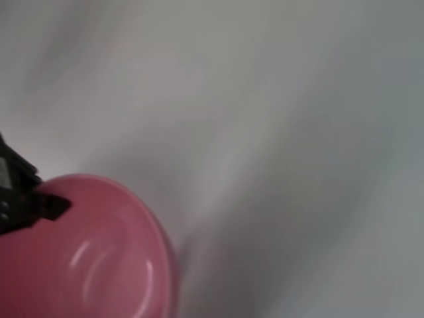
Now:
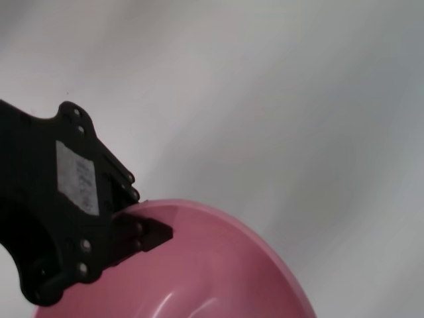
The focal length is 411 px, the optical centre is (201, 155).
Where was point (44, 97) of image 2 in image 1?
out of view
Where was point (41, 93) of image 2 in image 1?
out of view
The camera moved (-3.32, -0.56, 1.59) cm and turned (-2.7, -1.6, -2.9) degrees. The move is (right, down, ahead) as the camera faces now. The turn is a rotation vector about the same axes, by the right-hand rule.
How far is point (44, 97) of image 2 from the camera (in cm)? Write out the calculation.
Match in image 1: out of view, so can't triangulate
Estimated depth: about 22.5 cm
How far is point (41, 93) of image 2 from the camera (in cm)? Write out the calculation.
Match in image 1: out of view, so can't triangulate
Estimated depth: about 22.6 cm
